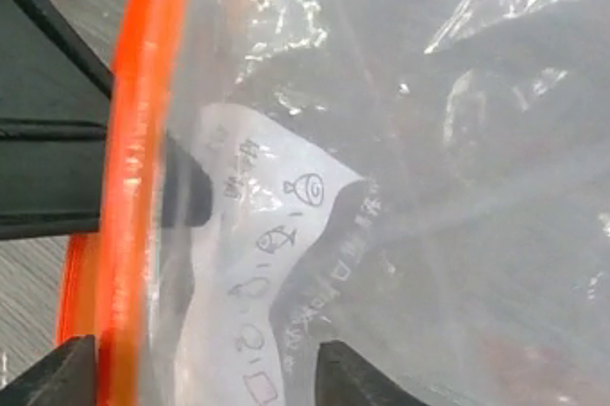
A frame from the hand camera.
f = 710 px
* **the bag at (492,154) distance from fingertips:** 20 cm.
